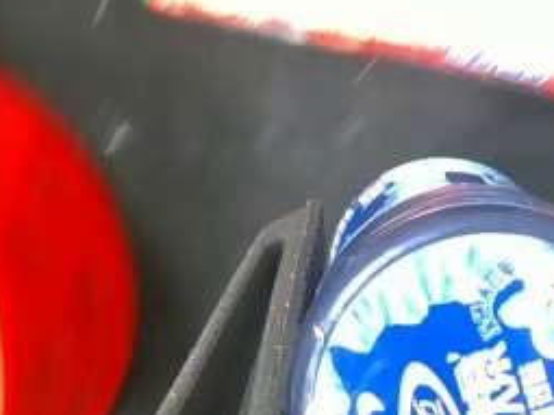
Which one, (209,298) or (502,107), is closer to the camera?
(502,107)

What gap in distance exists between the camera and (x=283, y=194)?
0.195 metres

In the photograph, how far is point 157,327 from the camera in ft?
0.689

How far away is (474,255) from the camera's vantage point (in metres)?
0.087

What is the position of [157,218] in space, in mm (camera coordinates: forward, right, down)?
(206, -32, 3)

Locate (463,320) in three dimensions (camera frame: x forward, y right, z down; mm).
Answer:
(85, 23, 14)

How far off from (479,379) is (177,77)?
0.140 metres

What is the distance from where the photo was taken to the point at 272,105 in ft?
0.636

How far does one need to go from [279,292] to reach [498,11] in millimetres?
88

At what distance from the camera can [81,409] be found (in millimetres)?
189

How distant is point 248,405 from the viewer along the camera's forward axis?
9.9cm

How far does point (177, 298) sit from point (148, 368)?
0.023m

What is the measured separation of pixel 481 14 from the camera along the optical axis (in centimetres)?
15.9

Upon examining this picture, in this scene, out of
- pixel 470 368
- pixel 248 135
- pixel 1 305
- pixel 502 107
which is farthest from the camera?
pixel 248 135

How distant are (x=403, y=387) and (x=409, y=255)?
0.055ft

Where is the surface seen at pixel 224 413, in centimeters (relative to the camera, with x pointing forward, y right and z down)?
(9.9, -0.7, 2.9)

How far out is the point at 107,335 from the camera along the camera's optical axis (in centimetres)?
19.4

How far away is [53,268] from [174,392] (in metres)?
0.082

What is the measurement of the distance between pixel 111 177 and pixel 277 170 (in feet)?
0.156

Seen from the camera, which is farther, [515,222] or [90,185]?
[90,185]

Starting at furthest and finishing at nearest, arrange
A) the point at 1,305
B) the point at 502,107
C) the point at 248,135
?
the point at 248,135 → the point at 502,107 → the point at 1,305

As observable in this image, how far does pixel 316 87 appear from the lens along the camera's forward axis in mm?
190

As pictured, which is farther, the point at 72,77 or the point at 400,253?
the point at 72,77
